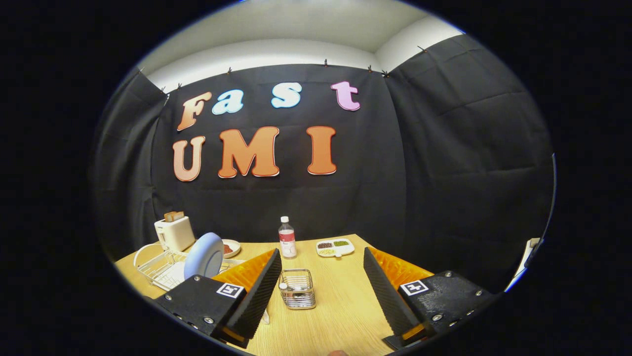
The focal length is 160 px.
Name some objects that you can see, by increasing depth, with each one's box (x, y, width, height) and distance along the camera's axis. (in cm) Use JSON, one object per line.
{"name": "clear plastic bottle", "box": [278, 216, 19, 42], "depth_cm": 54.5}
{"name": "blue letter", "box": [212, 89, 31, 26], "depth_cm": 75.7}
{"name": "orange letter", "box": [218, 127, 61, 51], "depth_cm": 77.9}
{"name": "blue letter", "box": [271, 83, 31, 25], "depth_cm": 80.9}
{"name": "orange letter", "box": [307, 126, 30, 49], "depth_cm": 83.7}
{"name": "pink letter", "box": [331, 81, 29, 30], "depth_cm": 86.4}
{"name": "black curtain", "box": [103, 65, 302, 194], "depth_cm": 87.4}

